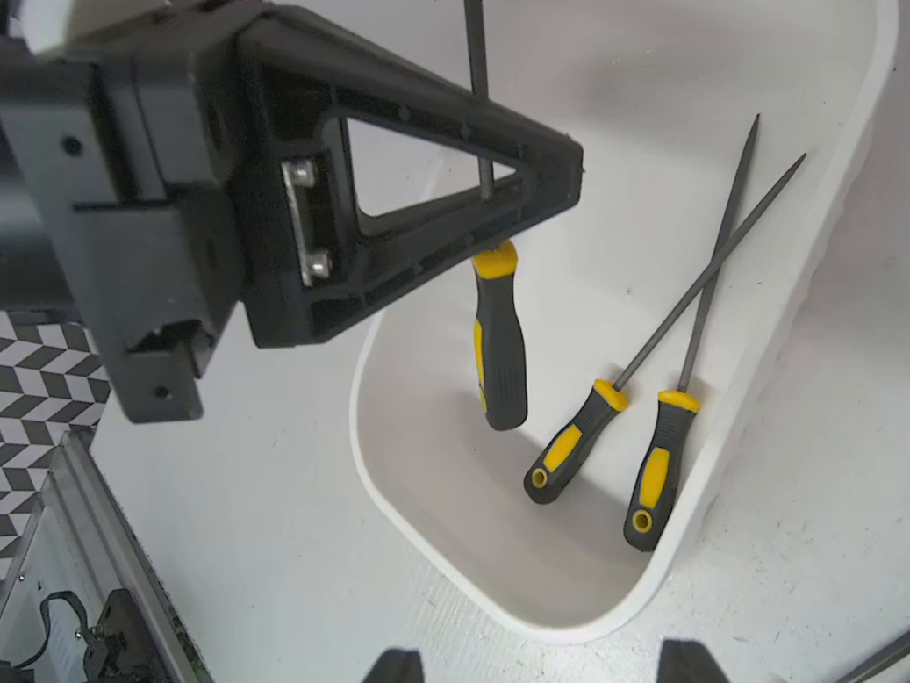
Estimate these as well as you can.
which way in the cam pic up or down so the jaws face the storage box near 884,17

up

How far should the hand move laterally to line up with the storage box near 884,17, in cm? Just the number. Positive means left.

-11.3

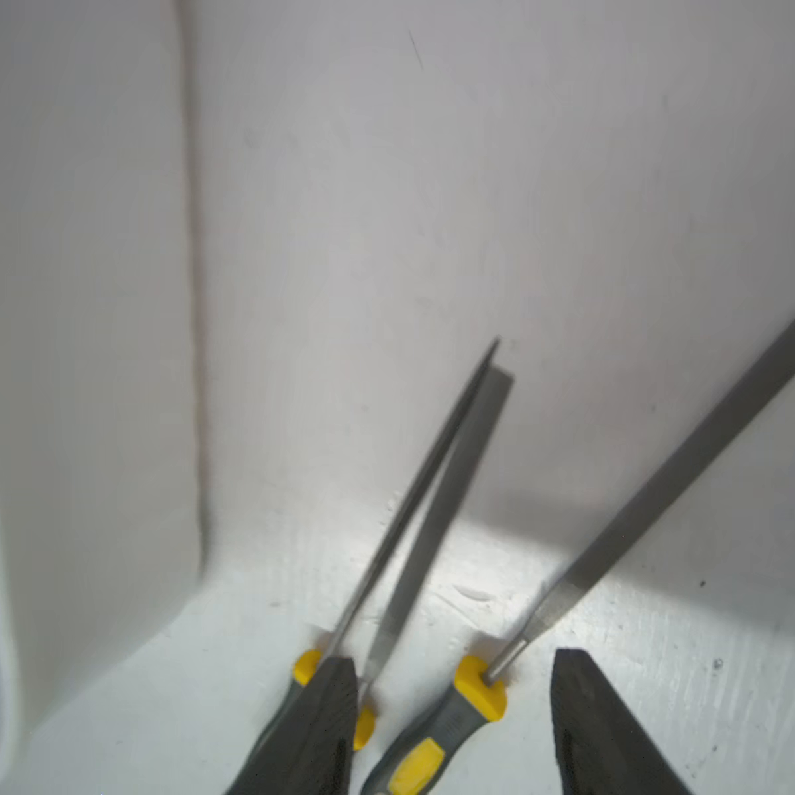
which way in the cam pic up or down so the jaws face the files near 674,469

up

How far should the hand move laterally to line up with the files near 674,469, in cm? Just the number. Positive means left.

-5.6

